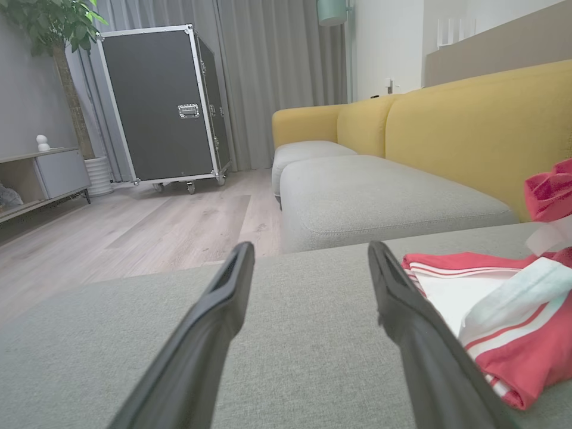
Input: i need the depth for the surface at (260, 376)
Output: 23.2 centimetres
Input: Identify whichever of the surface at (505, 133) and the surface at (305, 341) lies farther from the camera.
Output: The surface at (505, 133)
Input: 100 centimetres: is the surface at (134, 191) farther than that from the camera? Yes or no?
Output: Yes
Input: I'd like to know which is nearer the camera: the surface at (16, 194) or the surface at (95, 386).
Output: The surface at (95, 386)
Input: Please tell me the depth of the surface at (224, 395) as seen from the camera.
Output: 21.8 centimetres
